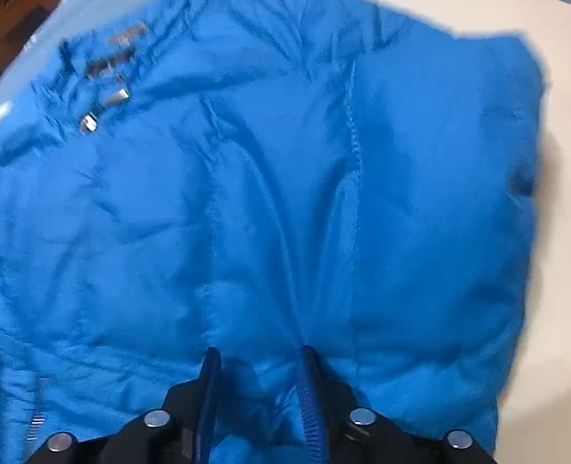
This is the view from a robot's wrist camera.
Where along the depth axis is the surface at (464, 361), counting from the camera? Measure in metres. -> 0.089 metres
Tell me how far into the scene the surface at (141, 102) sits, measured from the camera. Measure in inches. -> 6.3 inches
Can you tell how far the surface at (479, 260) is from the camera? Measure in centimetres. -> 9.0 centimetres
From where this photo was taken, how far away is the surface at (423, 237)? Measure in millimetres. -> 96 millimetres
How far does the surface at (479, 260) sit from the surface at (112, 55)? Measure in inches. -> 10.0 inches
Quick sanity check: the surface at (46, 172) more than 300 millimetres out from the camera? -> no
